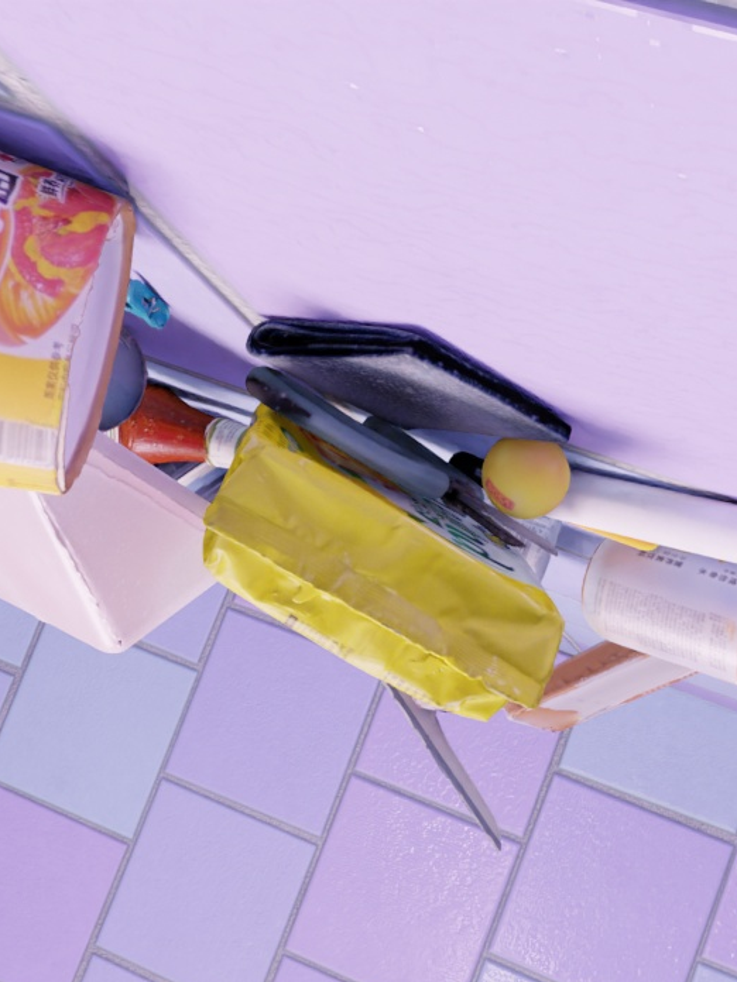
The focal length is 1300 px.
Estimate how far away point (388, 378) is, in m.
0.546
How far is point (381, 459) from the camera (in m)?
0.613
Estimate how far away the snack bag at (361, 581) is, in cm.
62.4
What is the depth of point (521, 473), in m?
0.569
